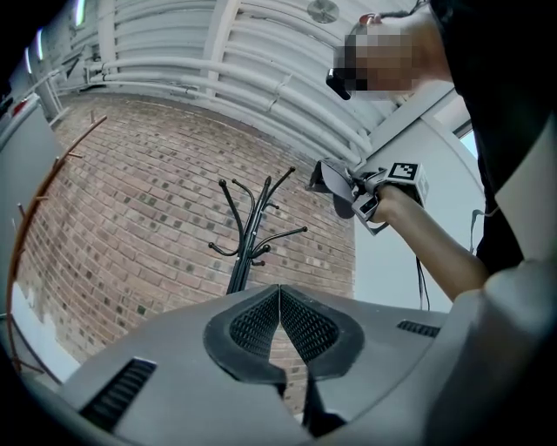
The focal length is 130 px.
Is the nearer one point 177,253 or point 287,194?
point 177,253

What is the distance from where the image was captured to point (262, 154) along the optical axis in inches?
39.99

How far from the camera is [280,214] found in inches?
34.46

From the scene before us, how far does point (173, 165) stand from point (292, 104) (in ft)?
4.11

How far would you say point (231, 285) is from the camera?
0.35m

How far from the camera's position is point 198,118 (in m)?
0.89

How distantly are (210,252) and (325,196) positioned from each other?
3.402 ft

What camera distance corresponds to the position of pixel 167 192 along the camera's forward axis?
0.61 meters

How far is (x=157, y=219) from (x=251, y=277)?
23.05 inches

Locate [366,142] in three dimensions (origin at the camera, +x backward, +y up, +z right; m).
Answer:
(-1.006, 0.761, 0.859)

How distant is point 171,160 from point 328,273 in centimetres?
132.0

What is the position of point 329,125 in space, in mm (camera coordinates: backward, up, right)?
(-1226, 1074, 584)

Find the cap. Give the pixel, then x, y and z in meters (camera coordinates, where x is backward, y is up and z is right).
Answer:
(335, 179), at (-0.326, 0.114, 0.156)

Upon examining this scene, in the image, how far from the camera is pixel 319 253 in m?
0.90

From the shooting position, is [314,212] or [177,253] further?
[314,212]

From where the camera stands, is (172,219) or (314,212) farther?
(314,212)

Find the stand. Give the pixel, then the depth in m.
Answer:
(248, 235), 0.438 m

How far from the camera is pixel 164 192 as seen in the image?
0.60 m

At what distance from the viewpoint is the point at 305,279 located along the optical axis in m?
0.78
